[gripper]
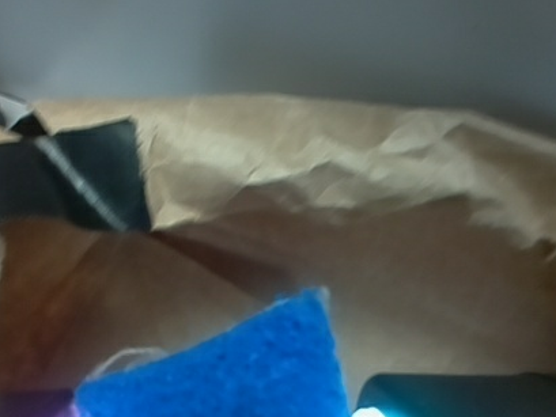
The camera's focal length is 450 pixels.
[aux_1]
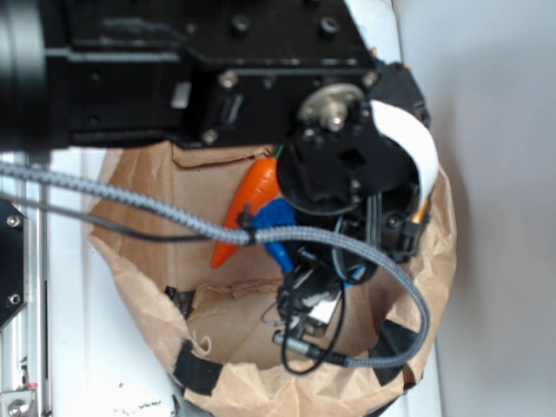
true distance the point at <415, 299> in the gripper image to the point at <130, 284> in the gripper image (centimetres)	12
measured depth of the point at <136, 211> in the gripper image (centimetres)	9
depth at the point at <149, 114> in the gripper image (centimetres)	9
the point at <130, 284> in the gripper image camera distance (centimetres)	19
